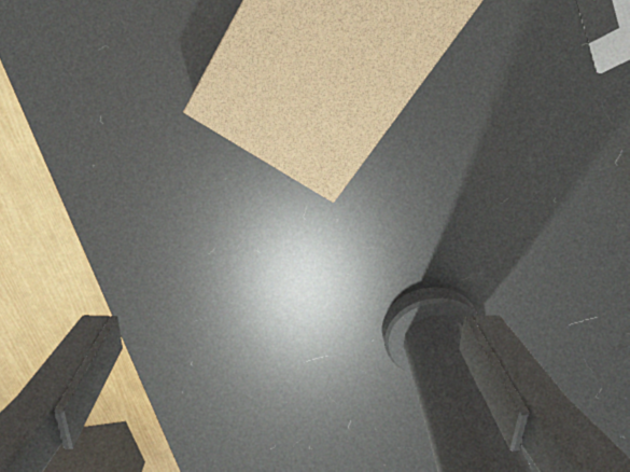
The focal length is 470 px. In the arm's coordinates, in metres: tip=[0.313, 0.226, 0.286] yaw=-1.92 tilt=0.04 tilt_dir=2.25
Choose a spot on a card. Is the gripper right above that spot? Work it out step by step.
Card: pixel (603, 5)
Spot straight below the gripper: (297, 113)
Offset right in the picture ≈ 0.213 m
Offset up in the picture ≈ 0.066 m
Picture right, in the arm's axes = (cos(yaw), sin(yaw)) = (cos(-1.92), sin(-1.92)) = (-0.342, -0.940)
Picture up, in the arm's axes = (-sin(yaw), cos(yaw)) = (0.940, -0.342)
Move = offset right × picture right + offset up × picture up = 0.213 × (-0.342, -0.940) + 0.066 × (0.940, -0.342) = (-0.011, -0.223) m
Target = tip + move = (0.313, 0.226) + (-0.011, -0.223) = (0.302, 0.003) m
Length of the move = √((-0.011)² + (-0.223)²) = 0.223 m
Lined up (within 0.02 m)? 0.223 ≥ 0.02, so no
